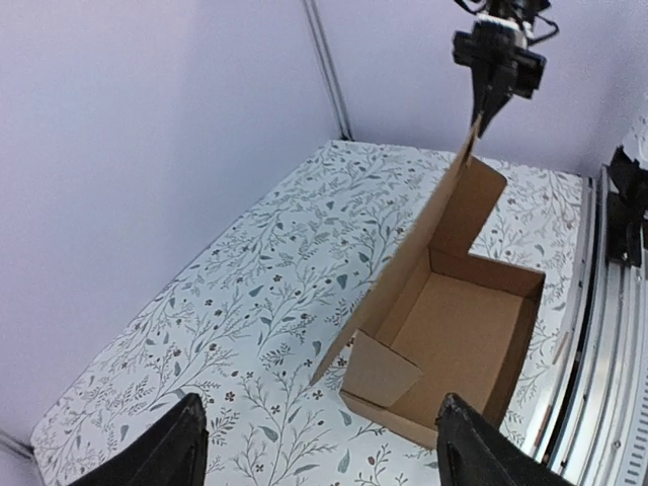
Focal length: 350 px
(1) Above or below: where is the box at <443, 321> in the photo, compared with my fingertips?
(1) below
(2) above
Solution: 2
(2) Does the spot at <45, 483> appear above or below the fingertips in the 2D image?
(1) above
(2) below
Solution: 2
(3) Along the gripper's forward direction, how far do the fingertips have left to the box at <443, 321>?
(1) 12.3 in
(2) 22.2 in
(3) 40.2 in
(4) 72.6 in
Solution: 1
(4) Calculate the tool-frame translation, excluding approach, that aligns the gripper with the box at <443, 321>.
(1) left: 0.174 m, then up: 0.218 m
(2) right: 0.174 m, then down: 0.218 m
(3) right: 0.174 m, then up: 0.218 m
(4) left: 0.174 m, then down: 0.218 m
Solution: 2
